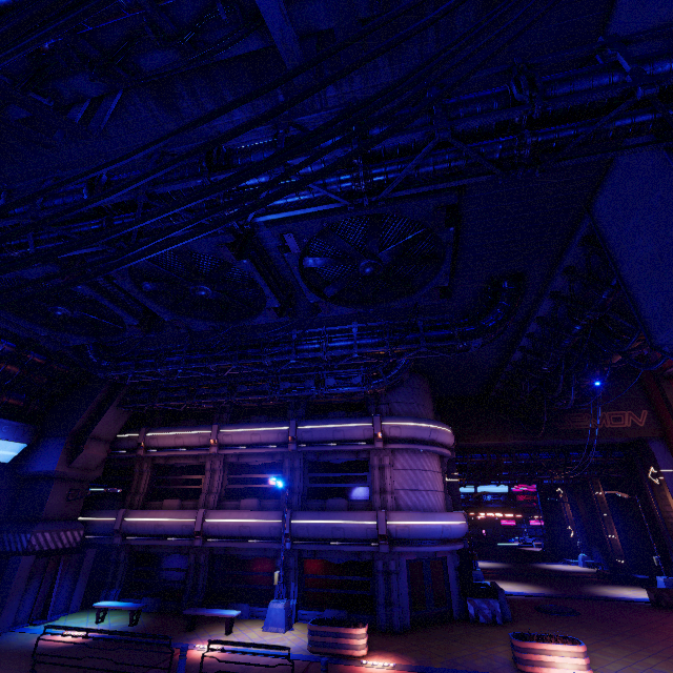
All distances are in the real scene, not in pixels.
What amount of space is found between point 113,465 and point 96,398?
5.84 metres

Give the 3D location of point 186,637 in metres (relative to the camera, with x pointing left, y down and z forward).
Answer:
(6.21, 12.48, 13.94)

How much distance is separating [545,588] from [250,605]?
2054 cm

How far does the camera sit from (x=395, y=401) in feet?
64.8

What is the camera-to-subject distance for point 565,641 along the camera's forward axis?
11.4 m

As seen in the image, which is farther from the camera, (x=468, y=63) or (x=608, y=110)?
(x=468, y=63)

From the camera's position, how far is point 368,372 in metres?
17.1

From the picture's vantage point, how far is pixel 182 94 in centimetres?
732

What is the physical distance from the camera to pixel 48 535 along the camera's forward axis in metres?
17.0

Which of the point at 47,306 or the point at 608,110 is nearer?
the point at 608,110

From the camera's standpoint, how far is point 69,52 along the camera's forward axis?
20.8 ft

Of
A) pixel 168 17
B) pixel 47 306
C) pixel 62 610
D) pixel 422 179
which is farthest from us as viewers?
pixel 62 610

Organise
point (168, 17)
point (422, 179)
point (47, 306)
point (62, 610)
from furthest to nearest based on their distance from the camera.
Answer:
1. point (62, 610)
2. point (47, 306)
3. point (422, 179)
4. point (168, 17)

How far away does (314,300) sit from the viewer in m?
12.2

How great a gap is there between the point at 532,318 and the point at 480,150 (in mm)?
12093

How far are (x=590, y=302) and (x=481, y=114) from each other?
10463 mm

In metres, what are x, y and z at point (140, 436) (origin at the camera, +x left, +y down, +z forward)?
(12.30, 6.30, 21.11)

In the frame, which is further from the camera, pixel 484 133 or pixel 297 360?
pixel 297 360

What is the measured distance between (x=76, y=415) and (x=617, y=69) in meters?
24.7

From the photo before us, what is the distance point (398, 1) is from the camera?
568cm

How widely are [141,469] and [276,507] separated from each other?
932 cm

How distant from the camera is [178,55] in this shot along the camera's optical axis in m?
6.37

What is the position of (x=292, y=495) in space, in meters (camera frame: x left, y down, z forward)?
(2.38, 8.68, 18.33)
